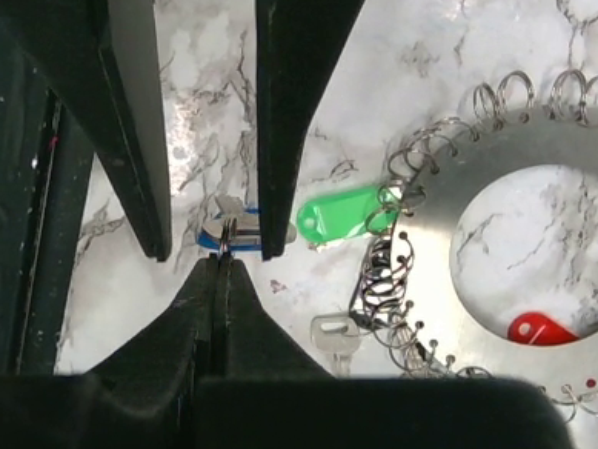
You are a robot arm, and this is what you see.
### Of the two, pixel [194, 133] and pixel [46, 369], which one is farther back?
pixel [46, 369]

### what depth is pixel [71, 283] at
Report lengths in inches.
12.6 inches

### Where along the depth axis is pixel [480, 363], counting from the camera in inches?
11.8 inches

### For this image, determine the depth of pixel [177, 48]. Report lengths in inches.
11.1 inches

